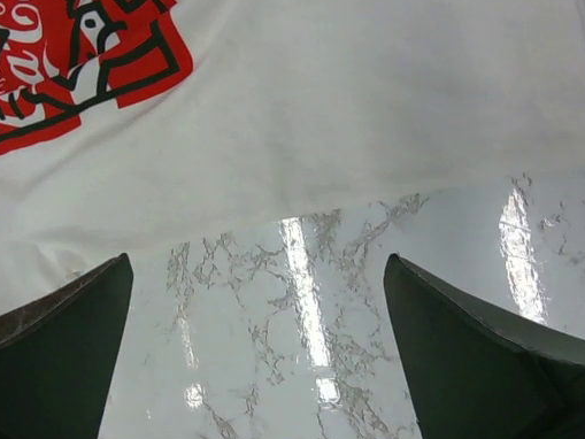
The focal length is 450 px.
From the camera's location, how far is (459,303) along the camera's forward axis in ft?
0.338

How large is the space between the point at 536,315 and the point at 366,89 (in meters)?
0.155

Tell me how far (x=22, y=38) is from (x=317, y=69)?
0.259 m

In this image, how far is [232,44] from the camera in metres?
0.290

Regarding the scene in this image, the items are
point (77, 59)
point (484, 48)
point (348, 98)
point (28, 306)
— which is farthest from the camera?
point (77, 59)

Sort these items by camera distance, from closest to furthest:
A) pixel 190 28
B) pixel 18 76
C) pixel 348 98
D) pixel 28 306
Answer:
pixel 28 306 → pixel 348 98 → pixel 190 28 → pixel 18 76

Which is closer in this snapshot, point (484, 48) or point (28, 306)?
point (28, 306)

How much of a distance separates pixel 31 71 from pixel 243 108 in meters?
0.199

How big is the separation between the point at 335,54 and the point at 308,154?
0.203ft

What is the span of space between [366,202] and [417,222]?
0.032 meters

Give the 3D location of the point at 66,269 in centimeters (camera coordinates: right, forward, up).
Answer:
(-18.7, 36.0, -4.1)

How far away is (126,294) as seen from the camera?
0.468ft

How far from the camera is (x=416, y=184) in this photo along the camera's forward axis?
0.262 metres

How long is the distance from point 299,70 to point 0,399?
24.4cm

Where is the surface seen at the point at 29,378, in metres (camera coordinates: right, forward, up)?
(-0.050, 0.082, -0.030)

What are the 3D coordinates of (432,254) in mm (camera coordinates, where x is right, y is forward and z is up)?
(80, 263, -20)

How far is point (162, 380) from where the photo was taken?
13.43 inches

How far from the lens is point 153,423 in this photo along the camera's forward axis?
349 millimetres

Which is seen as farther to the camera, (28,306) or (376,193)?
(376,193)

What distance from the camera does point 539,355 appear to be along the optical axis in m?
0.073

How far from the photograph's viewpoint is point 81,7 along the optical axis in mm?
325

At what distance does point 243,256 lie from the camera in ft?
1.002

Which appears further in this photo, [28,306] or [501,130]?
[501,130]
